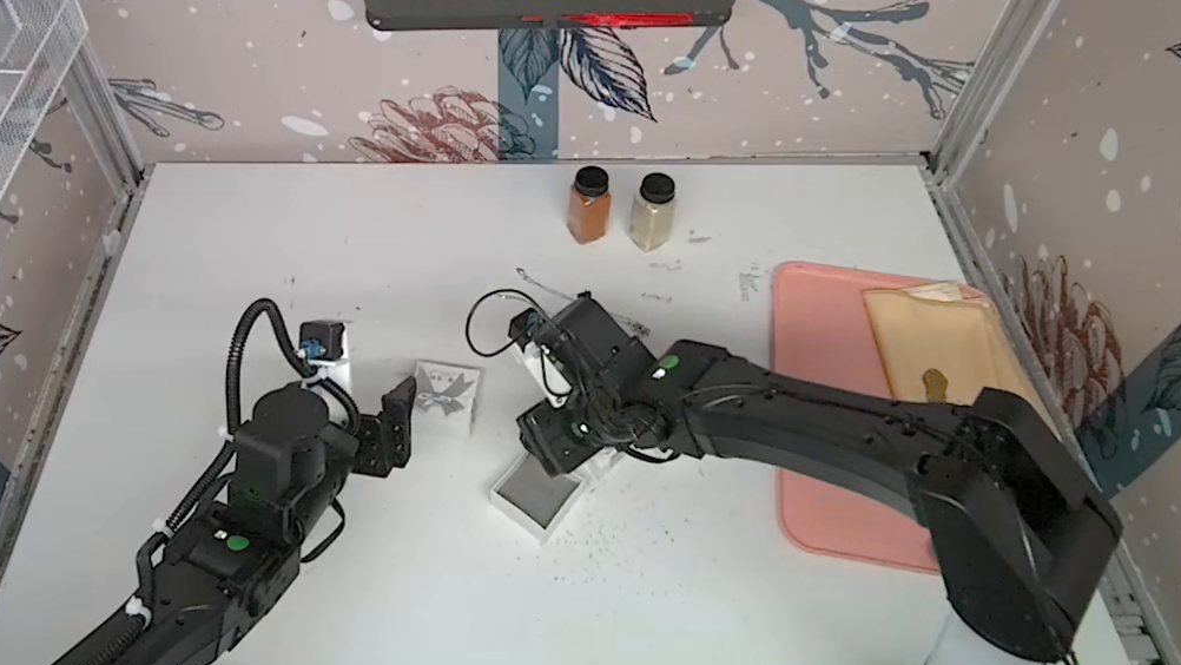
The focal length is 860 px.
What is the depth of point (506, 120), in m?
1.222
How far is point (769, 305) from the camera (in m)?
1.089
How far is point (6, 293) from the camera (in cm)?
98.8
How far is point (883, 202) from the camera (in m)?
1.197
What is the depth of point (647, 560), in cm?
87.8
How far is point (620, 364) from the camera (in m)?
0.697
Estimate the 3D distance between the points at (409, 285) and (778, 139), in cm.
58.4
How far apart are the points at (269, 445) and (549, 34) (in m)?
0.696
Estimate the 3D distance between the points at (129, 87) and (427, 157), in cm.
42.0
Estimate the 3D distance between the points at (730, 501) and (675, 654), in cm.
16.7
